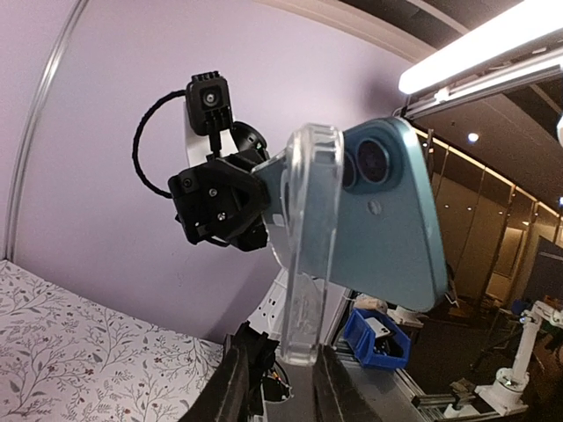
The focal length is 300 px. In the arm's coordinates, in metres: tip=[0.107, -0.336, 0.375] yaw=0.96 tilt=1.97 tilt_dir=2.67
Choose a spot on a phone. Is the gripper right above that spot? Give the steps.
Phone: at (388, 258)
Where the gripper would land: (279, 358)
Gap right in the picture ≈ 0.027 m
Gap up in the picture ≈ 0.010 m
Picture right, in the arm's axes = (cos(yaw), sin(yaw)) = (cos(0.96), sin(0.96)) = (0.574, 0.819)
Picture up, in the arm's axes = (-sin(yaw), cos(yaw)) = (-0.819, 0.574)
Move = gap right × picture right + gap up × picture up = 0.027 × (0.574, 0.819) + 0.010 × (-0.819, 0.574) = (0.007, 0.028) m
Target = tip + move = (0.107, -0.336) + (0.007, 0.028) = (0.114, -0.308) m
Distance to move = √(0.007² + 0.028²) = 0.029 m
Lined up (within 0.02 m)? 0.029 ≥ 0.02, so no
